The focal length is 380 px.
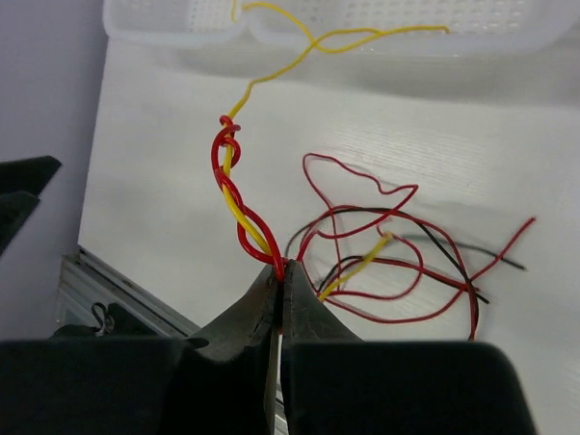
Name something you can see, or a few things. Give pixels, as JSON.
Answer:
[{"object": "short twist", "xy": [233, 195]}]

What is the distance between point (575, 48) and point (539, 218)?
137 millimetres

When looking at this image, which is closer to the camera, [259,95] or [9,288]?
[259,95]

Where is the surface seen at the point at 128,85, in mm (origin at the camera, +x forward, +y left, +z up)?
(636, 268, 220)

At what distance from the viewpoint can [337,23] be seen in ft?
1.341

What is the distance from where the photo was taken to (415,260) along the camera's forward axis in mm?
368

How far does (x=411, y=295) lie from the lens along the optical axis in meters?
0.370

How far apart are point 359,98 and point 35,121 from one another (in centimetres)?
57.7

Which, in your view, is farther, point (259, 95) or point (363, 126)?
point (259, 95)

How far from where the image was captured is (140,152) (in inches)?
24.36

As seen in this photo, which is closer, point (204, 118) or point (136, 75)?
point (204, 118)

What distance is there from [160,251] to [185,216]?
0.080 m

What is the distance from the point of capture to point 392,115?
0.381 meters

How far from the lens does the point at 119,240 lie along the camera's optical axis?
0.654 m

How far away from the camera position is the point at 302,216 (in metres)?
0.444

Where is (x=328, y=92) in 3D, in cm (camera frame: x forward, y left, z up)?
(42.2, -4.2, 13.8)

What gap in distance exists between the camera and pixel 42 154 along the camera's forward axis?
2.247 ft
